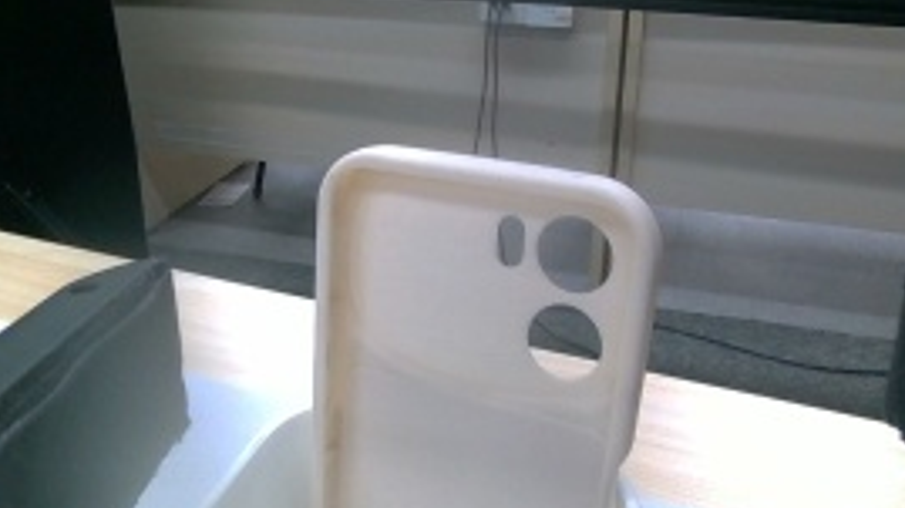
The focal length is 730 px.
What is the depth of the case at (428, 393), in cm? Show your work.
True span ≈ 8.1 cm
Endpoints: (314, 391), (637, 397)
Span in the image = sqrt((637 - 314)^2 + (397 - 391)^2) = 323 px
Distance from the camera = focal length * true span / span in the image = 730 * 8.1 / 323 = 18.3 cm
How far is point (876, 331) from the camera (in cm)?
151.1
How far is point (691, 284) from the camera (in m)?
1.639
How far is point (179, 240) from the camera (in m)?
1.882
